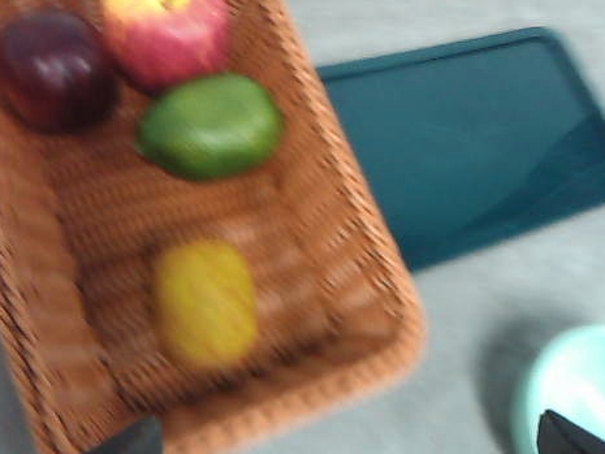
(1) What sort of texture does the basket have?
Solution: It has a woven, wicker-like texture.
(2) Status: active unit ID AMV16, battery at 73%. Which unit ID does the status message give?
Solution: AMV16
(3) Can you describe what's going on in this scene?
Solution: A woven orange-brown basket holding several pieces of fruit sits on a pale grey surface. Next to it are a dark teal rectangular tray and part of a pale mint-green round object. The picture is a bit blurry.
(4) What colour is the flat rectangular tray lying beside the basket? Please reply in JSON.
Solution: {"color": "dark teal"}
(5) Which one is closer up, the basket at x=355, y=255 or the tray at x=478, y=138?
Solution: the basket
